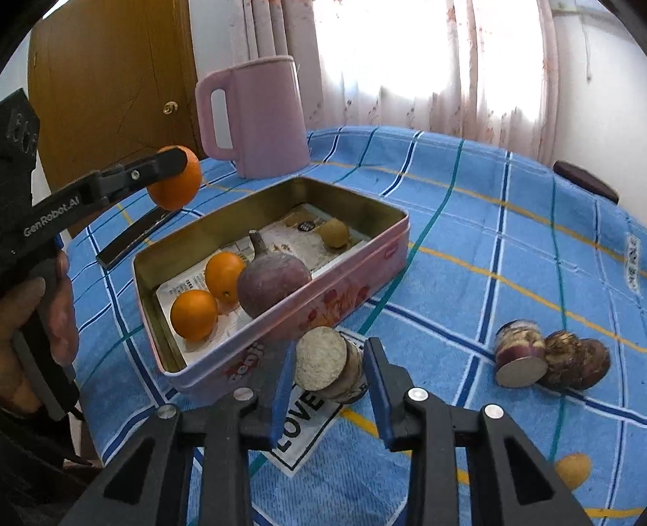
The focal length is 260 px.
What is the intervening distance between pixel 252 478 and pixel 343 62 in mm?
1194

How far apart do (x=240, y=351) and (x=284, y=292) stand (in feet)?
0.15

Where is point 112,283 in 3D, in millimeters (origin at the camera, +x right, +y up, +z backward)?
(-252, -20, -233)

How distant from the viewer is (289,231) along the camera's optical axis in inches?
10.51

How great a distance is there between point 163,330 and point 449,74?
4.843 ft

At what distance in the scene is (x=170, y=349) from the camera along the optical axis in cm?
15.8

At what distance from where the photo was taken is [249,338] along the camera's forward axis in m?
0.12

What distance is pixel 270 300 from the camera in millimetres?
149

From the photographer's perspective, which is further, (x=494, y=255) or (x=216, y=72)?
(x=216, y=72)

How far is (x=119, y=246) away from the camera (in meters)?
0.29

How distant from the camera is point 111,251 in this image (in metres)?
0.29

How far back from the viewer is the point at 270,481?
93mm

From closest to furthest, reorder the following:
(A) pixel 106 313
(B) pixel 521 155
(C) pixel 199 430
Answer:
(C) pixel 199 430 < (A) pixel 106 313 < (B) pixel 521 155

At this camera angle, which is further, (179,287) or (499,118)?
(499,118)

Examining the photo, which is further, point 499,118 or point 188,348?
point 499,118

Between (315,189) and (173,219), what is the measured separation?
228 mm

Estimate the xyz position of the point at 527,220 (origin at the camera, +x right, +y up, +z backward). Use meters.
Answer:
(0.257, 0.058, -0.250)

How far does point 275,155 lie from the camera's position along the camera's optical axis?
1.332ft

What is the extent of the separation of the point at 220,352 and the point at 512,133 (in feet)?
6.82

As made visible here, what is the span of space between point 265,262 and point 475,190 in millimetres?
303

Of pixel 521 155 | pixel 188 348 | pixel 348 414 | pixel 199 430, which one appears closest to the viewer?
pixel 199 430

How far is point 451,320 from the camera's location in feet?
0.53

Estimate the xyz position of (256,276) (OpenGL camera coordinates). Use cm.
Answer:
(-4.0, -0.8, -15.1)
